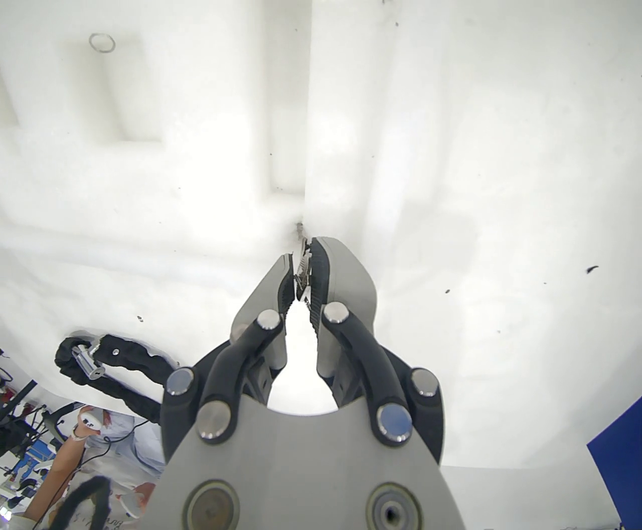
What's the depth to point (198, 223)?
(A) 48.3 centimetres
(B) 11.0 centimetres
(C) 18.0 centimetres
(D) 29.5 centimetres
C
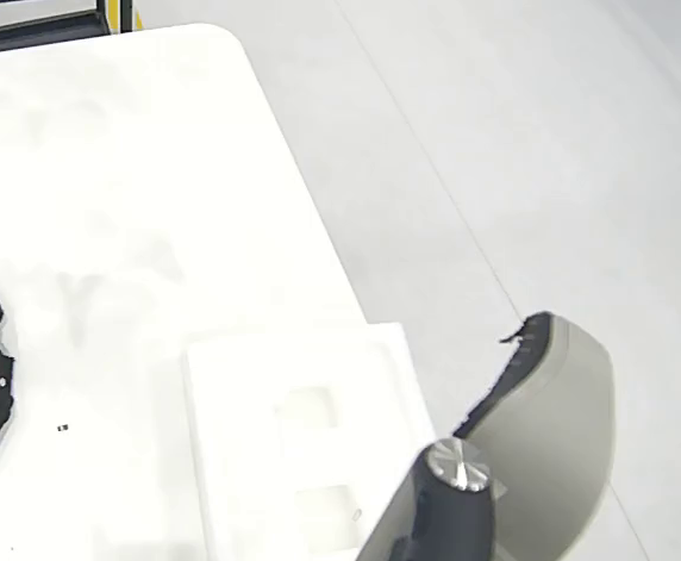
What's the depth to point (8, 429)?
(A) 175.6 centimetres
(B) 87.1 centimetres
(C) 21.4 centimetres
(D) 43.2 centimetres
D
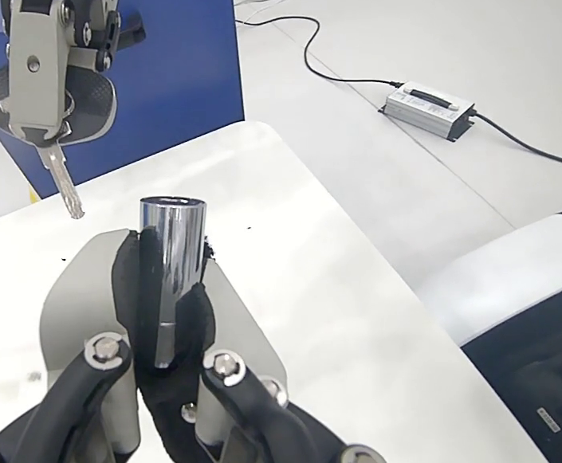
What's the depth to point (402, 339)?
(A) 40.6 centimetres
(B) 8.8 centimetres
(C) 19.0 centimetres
A
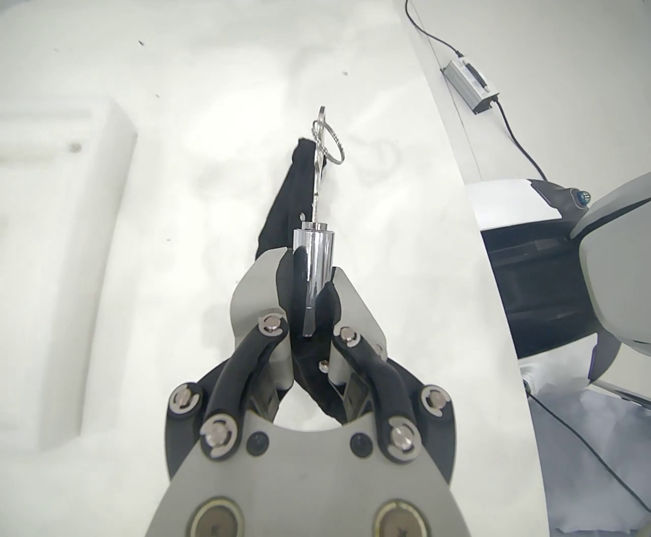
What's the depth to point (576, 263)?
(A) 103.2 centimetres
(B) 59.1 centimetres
B
